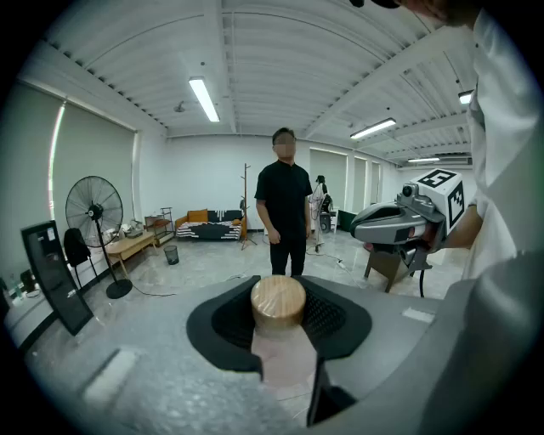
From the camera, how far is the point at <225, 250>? About 247.3 centimeters.
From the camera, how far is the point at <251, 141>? About 308.8 centimeters.
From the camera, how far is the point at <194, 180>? About 300.5 centimeters.
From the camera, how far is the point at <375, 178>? About 426.3 centimeters.
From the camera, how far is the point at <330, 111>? About 193.7 centimeters.
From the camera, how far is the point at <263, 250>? About 256.8 centimeters.
